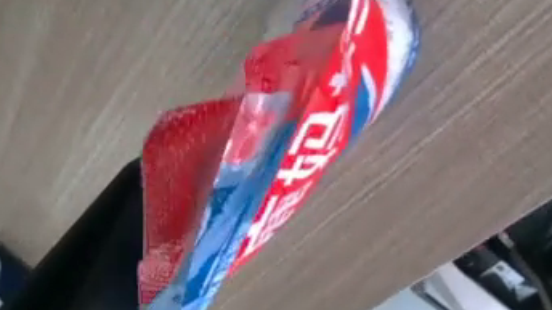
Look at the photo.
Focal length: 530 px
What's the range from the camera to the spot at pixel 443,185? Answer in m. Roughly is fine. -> 0.27 metres
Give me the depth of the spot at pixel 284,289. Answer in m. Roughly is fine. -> 0.35 metres
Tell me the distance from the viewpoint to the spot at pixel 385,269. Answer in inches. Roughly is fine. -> 12 inches
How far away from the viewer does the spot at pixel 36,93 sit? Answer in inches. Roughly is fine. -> 14 inches
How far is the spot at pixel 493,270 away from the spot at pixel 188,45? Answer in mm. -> 787 millimetres
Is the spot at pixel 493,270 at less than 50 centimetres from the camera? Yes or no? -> no
